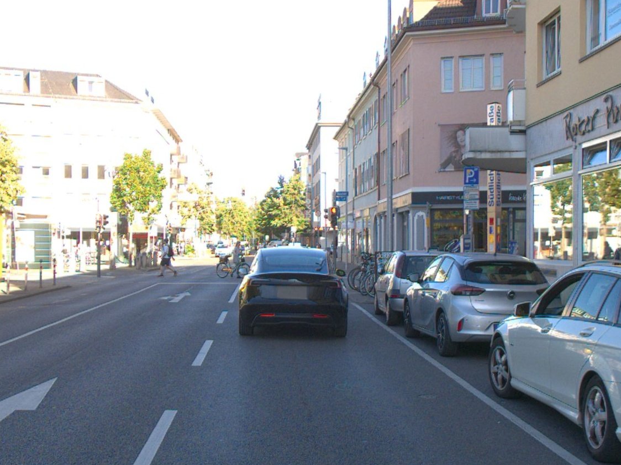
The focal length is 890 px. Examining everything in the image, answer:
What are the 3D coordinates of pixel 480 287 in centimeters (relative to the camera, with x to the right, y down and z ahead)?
(235, 72, 1238)

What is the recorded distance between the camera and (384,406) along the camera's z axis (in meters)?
8.67

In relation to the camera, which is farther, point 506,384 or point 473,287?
point 473,287

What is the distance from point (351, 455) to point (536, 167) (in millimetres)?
18063

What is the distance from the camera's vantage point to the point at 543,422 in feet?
26.2

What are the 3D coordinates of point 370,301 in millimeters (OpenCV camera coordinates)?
(1596, 1729, 23520)

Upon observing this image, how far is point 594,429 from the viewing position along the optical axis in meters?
6.81

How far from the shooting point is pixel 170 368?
1092 centimetres

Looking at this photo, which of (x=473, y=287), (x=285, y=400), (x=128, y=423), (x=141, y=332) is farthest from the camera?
(x=141, y=332)

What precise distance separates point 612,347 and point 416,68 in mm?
37161

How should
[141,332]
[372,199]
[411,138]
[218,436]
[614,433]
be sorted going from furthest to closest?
[372,199], [411,138], [141,332], [218,436], [614,433]

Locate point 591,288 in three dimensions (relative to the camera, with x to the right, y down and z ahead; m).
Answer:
(2.38, 0.46, 7.61)

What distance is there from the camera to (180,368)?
35.8 ft

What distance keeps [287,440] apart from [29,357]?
6.08 metres

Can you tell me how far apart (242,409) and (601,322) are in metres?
3.30

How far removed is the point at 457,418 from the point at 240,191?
72.1m

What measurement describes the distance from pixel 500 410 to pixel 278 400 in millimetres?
2166

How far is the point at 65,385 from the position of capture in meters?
9.68

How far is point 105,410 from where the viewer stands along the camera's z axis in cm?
817

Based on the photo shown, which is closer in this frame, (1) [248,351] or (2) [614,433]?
(2) [614,433]

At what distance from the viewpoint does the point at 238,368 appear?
11.0 m

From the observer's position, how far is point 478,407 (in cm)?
877

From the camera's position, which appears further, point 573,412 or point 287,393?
point 287,393
